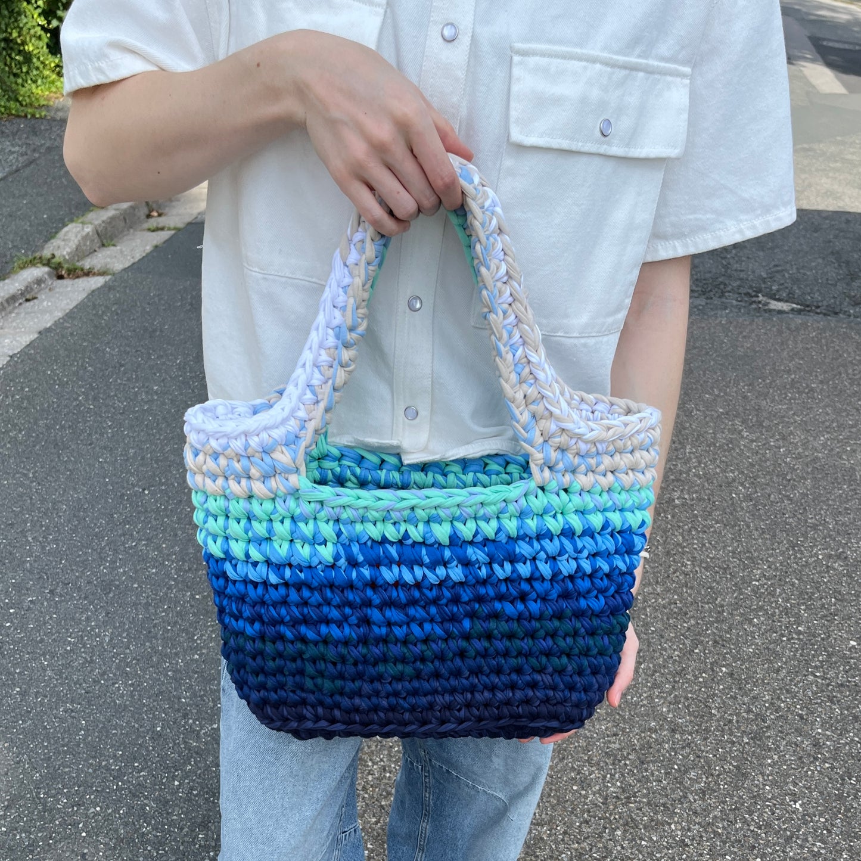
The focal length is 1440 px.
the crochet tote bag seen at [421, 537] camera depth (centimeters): 102.3
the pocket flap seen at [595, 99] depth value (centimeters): 102.8
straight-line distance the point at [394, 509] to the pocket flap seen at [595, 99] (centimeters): 32.5
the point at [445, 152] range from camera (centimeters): 95.9
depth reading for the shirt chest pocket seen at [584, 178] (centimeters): 104.8
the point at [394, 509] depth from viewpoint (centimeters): 102.0
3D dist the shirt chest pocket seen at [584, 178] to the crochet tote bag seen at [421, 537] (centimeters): 28.6
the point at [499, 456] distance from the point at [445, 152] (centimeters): 25.1
